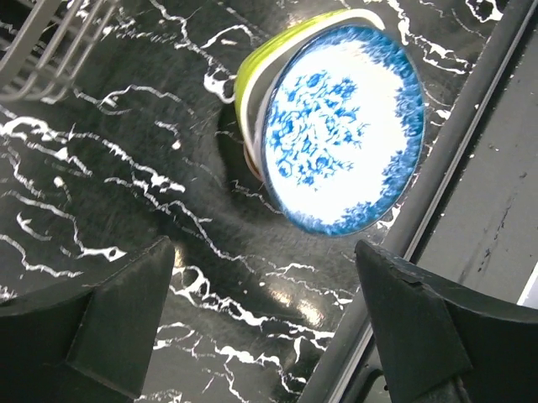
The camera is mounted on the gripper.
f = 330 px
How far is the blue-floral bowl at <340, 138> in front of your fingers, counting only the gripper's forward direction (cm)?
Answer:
Around 8.9 centimetres to go.
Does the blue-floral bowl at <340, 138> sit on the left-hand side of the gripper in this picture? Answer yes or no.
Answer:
No
